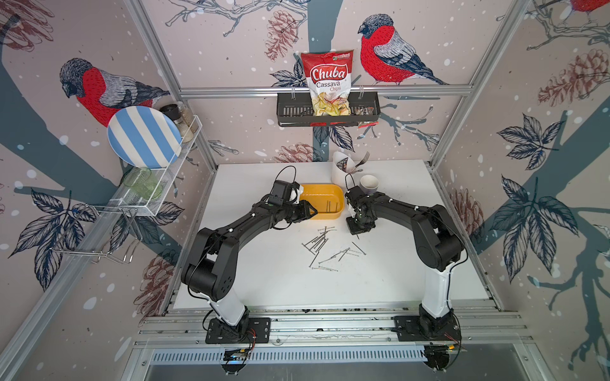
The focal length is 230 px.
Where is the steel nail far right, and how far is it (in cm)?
(352, 242), 95.2 cm
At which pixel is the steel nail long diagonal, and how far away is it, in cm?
(340, 252), 92.5 cm
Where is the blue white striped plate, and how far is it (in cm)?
(144, 137), 73.8 cm
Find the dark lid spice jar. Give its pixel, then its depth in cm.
(176, 111), 80.4 cm
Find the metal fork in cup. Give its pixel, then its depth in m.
(366, 156), 1.068 m
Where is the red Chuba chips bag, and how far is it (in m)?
(328, 74), 0.815 m
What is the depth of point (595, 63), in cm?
55.2
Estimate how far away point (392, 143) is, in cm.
121.0
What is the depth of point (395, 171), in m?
1.24
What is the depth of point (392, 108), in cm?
106.1
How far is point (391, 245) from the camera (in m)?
0.94
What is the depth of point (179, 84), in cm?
92.8
